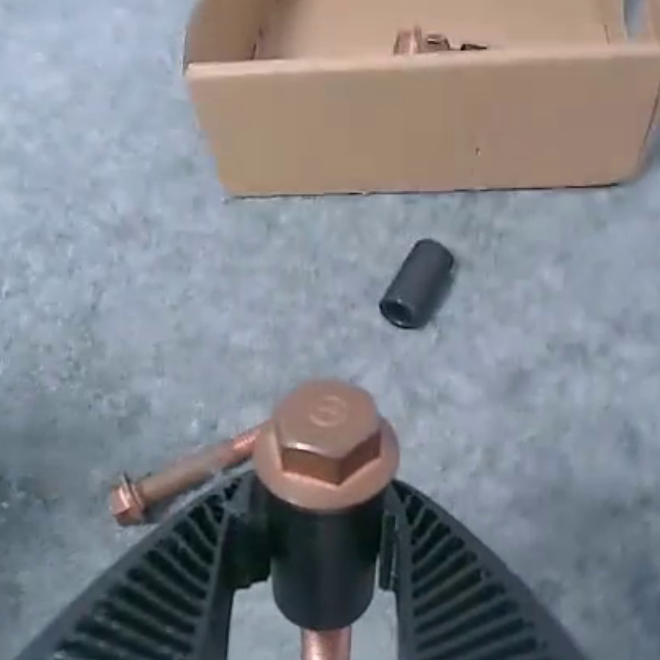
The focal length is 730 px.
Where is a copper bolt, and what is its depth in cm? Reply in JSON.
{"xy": [133, 495], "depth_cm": 25.6}
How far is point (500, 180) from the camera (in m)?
0.328
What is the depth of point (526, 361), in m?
0.284
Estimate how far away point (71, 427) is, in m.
0.291
